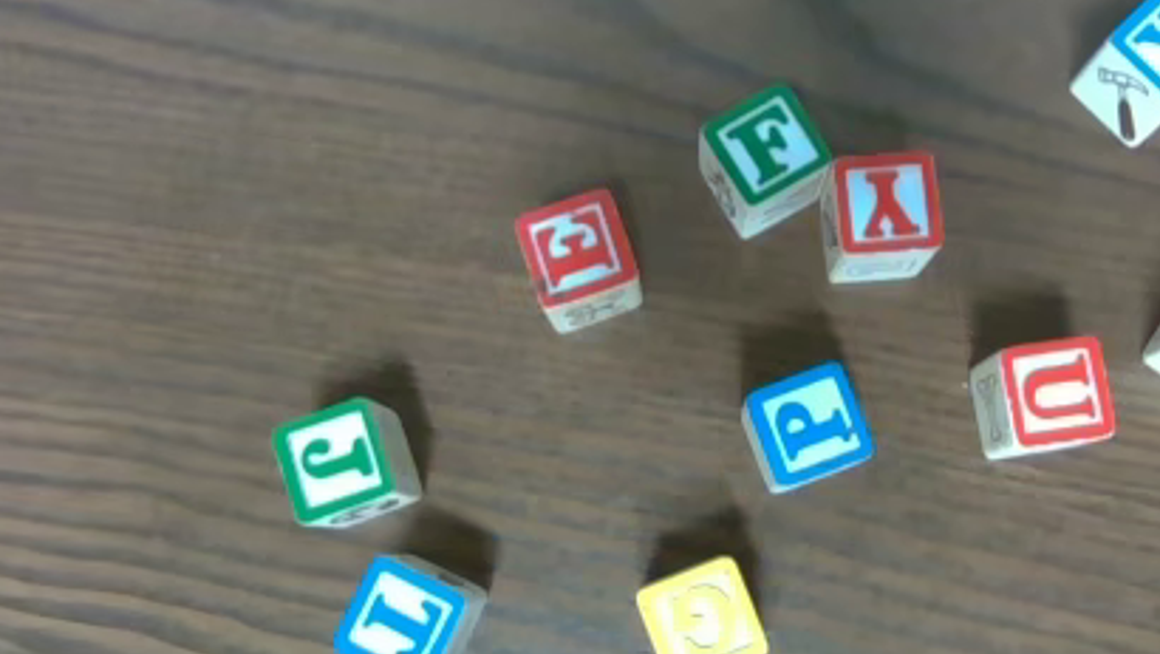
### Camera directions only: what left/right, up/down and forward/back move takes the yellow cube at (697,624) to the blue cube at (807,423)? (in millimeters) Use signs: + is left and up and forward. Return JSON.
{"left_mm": -32, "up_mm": 57, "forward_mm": 5}

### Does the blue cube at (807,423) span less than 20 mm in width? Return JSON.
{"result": false}

